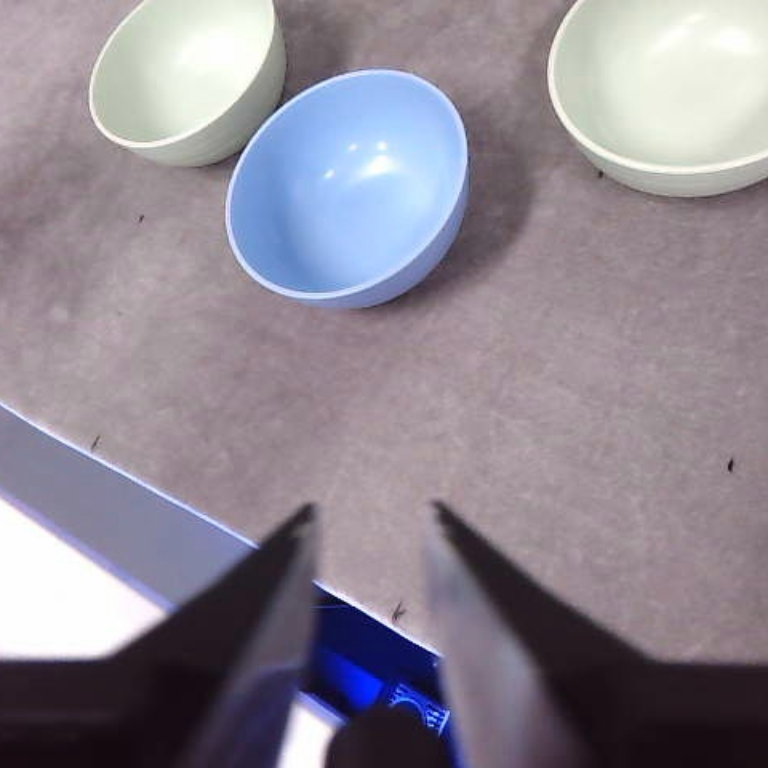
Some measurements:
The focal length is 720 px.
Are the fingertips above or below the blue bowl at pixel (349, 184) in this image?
below
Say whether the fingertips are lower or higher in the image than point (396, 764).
higher
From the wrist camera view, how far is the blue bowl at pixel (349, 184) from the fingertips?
about 330 mm
